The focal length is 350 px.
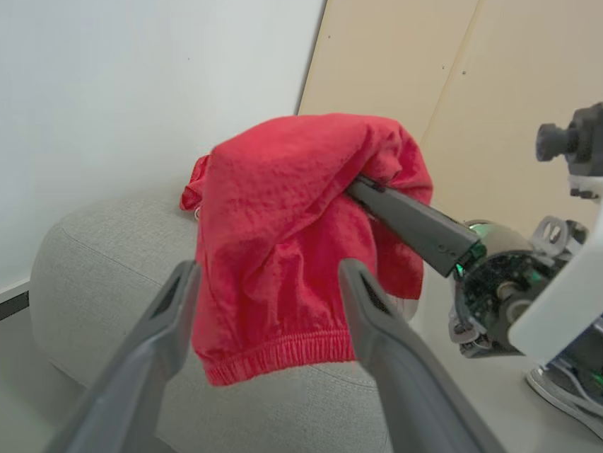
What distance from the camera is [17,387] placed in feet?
1.746

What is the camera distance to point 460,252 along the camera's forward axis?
0.184m

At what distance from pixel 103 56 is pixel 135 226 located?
1.397 feet

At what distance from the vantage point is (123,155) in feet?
2.643

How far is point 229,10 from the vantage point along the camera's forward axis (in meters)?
0.973

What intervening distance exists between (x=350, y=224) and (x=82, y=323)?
0.418 meters

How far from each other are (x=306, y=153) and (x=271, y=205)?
0.103ft

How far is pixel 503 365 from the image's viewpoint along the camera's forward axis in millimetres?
1047

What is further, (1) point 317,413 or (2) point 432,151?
(2) point 432,151

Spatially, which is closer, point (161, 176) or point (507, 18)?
point (161, 176)

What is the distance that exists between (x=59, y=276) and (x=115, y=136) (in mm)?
441

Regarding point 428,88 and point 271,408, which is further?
point 428,88

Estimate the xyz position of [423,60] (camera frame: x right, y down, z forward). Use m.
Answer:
(0.504, -0.689, 1.519)

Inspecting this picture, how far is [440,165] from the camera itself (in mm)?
1632

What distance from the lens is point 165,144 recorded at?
93.1cm

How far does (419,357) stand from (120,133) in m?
0.868

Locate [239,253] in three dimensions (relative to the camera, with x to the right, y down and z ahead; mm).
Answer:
(-29, 12, 160)

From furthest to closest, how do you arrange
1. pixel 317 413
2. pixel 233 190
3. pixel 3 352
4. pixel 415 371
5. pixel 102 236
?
pixel 3 352 > pixel 102 236 > pixel 317 413 > pixel 233 190 > pixel 415 371

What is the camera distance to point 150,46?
76.3 centimetres

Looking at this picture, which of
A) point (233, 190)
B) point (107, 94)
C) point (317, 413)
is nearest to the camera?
point (233, 190)

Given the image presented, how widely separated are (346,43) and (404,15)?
0.251 metres

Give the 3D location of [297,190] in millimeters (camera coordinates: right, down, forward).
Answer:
(-2, -18, 172)

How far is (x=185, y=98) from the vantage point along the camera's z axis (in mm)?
937
